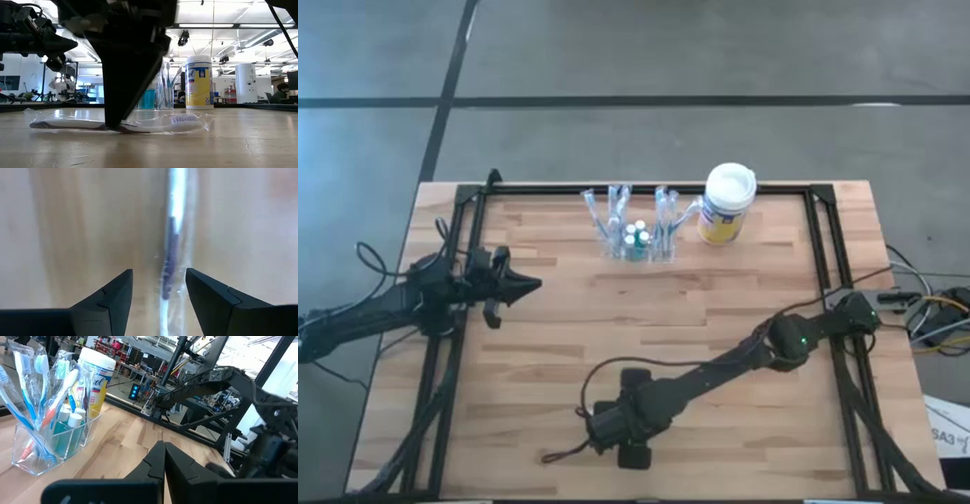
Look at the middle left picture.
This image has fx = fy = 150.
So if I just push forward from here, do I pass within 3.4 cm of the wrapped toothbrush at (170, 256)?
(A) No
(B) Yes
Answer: (B) Yes
